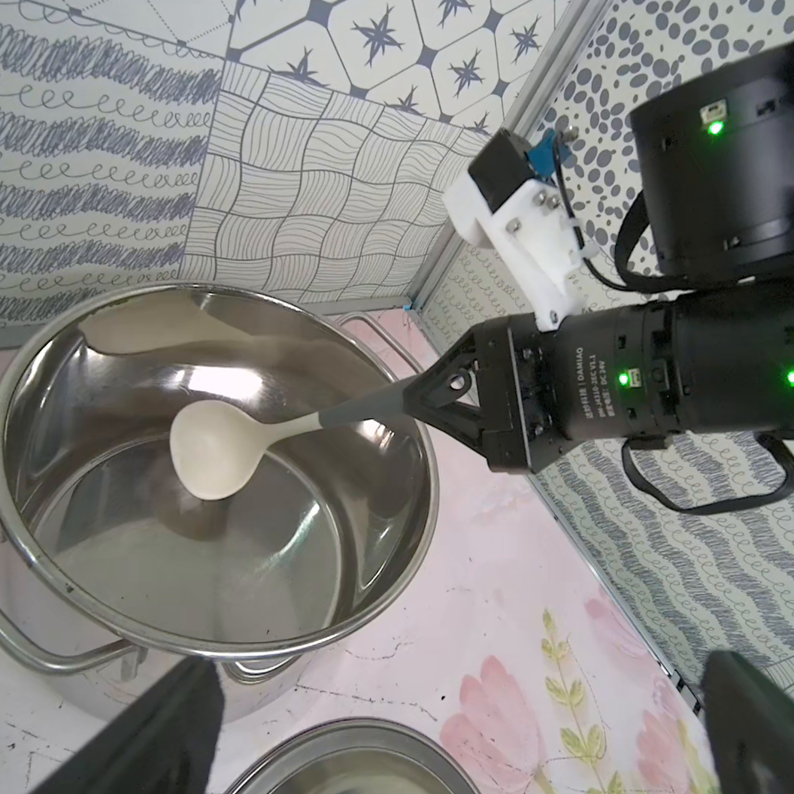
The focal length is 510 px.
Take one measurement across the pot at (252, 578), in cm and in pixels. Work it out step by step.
True size ~ 22.7 cm
Opposite edges: (3, 376), (366, 622)
Apparent size = sqrt((366 - 3)**2 + (622 - 376)**2) = 439 px
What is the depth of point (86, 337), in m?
0.325
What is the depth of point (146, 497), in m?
0.426
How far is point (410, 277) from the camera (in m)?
0.835
